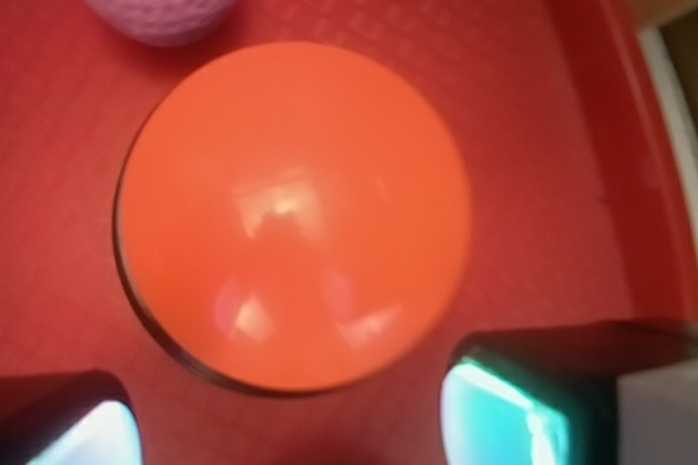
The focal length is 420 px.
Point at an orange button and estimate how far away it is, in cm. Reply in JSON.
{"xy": [293, 202], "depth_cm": 8.1}
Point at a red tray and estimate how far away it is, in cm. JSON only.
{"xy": [513, 35], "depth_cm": 12.8}
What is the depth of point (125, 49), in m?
0.114
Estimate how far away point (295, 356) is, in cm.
8.1
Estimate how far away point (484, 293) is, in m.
0.125
